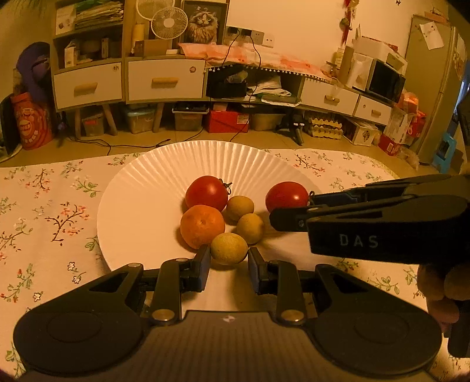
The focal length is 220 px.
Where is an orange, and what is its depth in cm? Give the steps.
Position in the image: (202, 225)
Edge pixels: (183, 239), (218, 210)
Size in the image = sqrt((218 - 183)**2 + (239 - 210)**2) = 45 px
Physical size ~ 3.7 cm
Depth = focal length * physical size / size in the image = 220 * 3.7 / 45 = 18.1 cm
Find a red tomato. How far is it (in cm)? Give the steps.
Position in the image: (206, 192)
Edge pixels: (186, 191), (228, 194)
Size in the image = sqrt((228 - 186)**2 + (194 - 191)**2) = 42 px
Physical size ~ 4.0 cm
Depth = focal length * physical size / size in the image = 220 * 4.0 / 42 = 21.0 cm
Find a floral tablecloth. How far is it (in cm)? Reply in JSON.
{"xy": [44, 206], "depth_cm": 19.1}
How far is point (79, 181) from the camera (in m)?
0.227
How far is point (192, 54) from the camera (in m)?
0.830
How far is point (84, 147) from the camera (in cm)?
89.0
